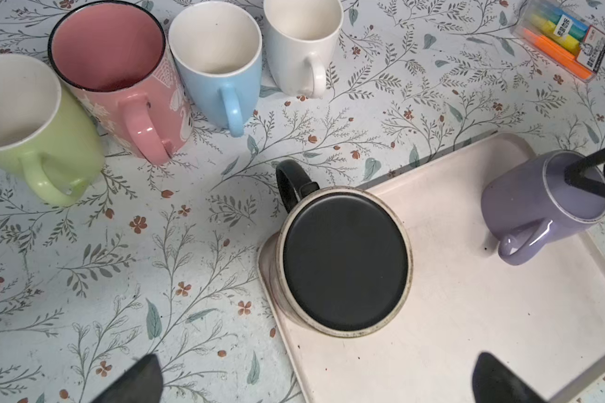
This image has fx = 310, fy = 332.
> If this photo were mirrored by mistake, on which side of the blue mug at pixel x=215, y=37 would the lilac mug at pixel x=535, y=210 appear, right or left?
left
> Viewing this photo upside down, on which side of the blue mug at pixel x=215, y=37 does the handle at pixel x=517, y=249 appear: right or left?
left
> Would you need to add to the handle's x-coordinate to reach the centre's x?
no
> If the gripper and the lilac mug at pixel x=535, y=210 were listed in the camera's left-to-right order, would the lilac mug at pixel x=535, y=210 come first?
no
